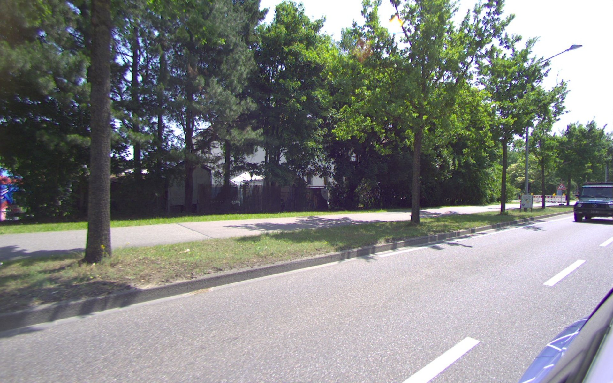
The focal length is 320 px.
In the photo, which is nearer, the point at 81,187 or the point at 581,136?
the point at 81,187

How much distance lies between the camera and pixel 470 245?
853 cm

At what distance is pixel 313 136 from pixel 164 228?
11.8 meters

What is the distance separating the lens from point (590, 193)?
1818 cm

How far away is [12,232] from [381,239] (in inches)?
362

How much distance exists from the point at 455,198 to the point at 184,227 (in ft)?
121

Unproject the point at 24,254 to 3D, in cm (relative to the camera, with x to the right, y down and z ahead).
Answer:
(-517, 119, 589)

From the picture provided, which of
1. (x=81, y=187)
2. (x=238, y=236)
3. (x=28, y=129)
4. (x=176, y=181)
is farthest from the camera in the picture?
(x=176, y=181)

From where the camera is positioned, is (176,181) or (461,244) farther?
(176,181)

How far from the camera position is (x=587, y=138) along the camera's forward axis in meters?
36.5

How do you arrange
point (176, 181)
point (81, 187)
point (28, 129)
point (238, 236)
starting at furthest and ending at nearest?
point (176, 181) → point (81, 187) → point (28, 129) → point (238, 236)

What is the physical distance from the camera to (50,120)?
48.5 ft

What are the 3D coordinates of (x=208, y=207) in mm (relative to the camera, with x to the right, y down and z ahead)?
(-5716, 1165, 19341)

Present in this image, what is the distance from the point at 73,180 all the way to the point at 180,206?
240 inches

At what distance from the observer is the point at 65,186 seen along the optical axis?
15.1 metres

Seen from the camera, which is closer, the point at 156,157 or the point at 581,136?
the point at 156,157

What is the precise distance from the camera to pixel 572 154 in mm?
30452

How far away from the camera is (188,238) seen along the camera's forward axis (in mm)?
7873

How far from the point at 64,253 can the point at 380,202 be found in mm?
26374

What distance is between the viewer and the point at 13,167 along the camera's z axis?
45.9ft

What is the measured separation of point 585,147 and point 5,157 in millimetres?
43514

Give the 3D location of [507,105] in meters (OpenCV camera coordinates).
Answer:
(11.46, -4.42, 17.70)

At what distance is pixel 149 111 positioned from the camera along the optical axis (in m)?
14.2
